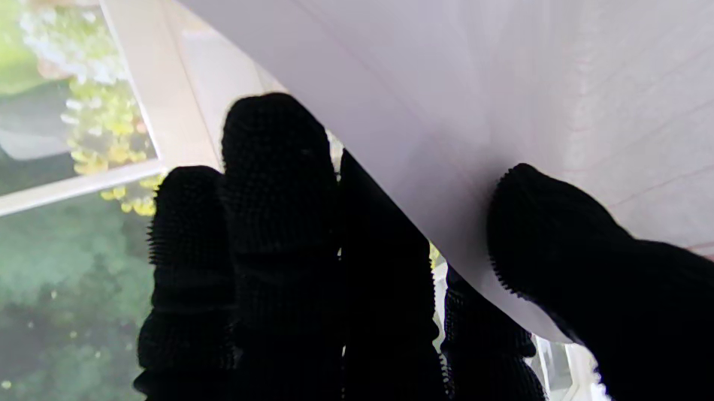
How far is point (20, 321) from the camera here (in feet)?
0.990

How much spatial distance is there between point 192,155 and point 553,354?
66.5 centimetres

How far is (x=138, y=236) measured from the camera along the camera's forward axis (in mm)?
342

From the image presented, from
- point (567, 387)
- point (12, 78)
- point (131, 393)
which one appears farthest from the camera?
point (567, 387)

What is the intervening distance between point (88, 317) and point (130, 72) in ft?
0.668

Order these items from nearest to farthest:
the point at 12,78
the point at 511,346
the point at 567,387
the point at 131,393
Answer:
the point at 511,346 < the point at 12,78 < the point at 131,393 < the point at 567,387

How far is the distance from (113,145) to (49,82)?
0.200ft

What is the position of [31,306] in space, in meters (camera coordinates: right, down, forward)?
(-0.247, 0.080, 0.305)

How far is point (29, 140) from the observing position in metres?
0.304

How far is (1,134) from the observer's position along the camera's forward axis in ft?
0.969

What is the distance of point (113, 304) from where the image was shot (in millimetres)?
333

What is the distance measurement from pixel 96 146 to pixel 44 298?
12.4 cm

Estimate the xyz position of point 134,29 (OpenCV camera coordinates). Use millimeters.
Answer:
(-187, -144, 349)

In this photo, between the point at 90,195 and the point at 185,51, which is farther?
the point at 185,51

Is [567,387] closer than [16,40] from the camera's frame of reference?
No

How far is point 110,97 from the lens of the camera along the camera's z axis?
33.5 centimetres

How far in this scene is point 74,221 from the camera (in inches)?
12.55

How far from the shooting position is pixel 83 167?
0.322 m

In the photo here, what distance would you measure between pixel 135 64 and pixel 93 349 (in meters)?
0.238

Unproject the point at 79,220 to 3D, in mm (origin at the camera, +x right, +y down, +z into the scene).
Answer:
(-219, 16, 320)

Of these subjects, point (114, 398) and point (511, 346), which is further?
point (114, 398)

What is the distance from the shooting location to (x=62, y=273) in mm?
314

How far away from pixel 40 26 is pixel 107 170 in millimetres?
115
